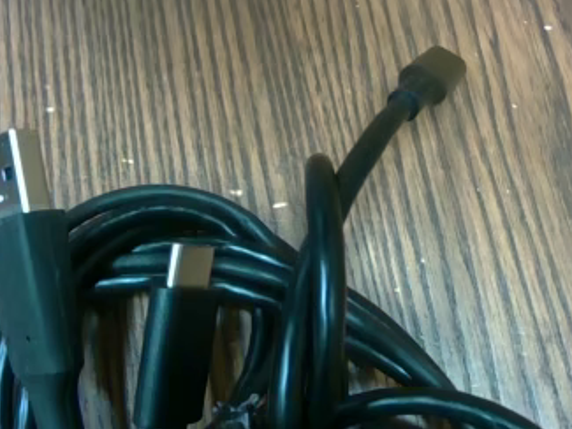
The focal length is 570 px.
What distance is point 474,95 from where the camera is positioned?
0.146m

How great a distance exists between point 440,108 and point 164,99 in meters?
0.070

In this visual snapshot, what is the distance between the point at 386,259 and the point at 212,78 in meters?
0.063

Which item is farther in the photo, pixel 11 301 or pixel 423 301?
pixel 423 301

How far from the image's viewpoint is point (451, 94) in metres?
0.146

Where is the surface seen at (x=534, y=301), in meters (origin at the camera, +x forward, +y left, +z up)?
(0.131, -0.058, -0.020)

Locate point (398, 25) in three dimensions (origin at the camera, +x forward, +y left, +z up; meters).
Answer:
(0.152, -0.030, 0.050)

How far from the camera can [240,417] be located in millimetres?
91

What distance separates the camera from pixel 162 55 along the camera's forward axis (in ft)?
0.488

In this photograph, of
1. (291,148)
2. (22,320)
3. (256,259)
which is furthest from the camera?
(291,148)

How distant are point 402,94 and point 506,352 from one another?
0.215ft

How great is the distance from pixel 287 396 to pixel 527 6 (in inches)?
4.95

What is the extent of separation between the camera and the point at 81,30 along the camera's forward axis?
0.495 feet

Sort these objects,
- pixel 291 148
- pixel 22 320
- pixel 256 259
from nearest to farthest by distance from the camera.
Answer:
pixel 22 320, pixel 256 259, pixel 291 148

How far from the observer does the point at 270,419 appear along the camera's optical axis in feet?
0.297

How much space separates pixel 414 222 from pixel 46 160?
90mm

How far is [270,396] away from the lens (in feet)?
0.301

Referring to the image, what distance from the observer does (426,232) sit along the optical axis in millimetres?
135

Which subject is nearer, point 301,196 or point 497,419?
point 497,419

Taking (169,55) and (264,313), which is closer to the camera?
(264,313)

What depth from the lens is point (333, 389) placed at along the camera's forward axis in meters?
0.092

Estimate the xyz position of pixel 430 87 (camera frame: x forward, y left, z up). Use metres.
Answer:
(0.141, -0.036, 0.031)
